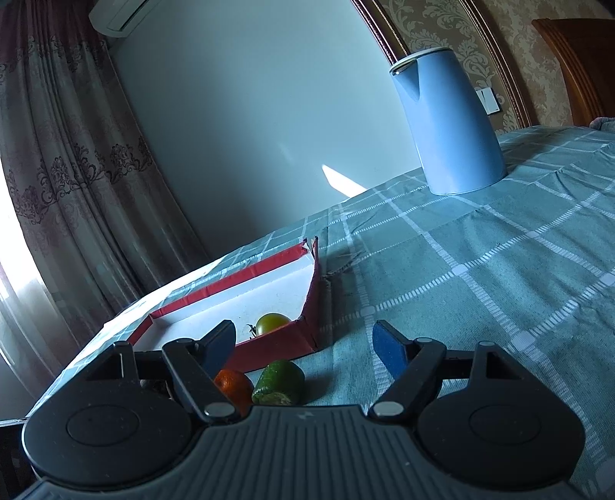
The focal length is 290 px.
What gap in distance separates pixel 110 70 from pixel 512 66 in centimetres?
191.6

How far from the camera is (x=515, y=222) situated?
24.0 centimetres

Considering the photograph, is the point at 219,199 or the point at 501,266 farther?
the point at 219,199

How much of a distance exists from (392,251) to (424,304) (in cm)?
11.3

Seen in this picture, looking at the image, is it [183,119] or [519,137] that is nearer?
[519,137]

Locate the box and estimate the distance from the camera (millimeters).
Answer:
(269, 348), 225 millimeters

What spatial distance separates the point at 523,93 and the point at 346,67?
2.160ft

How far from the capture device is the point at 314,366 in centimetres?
21.1

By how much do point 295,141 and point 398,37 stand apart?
575 millimetres

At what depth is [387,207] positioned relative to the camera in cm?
47.7

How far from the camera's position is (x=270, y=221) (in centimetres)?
127.9

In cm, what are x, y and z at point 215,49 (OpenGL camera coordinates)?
(-39.7, 92.1, -98.8)

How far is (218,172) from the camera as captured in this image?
1246 millimetres

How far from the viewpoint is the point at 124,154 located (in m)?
1.15

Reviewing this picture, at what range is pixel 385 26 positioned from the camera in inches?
27.33

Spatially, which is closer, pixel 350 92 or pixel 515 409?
pixel 515 409

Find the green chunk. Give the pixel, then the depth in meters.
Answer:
[279,383], 0.176 meters

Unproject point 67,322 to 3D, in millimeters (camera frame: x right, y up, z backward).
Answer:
(-847, -230, -746)

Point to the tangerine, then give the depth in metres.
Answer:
[233,387], 0.185 metres

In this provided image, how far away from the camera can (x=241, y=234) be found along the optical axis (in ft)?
4.44
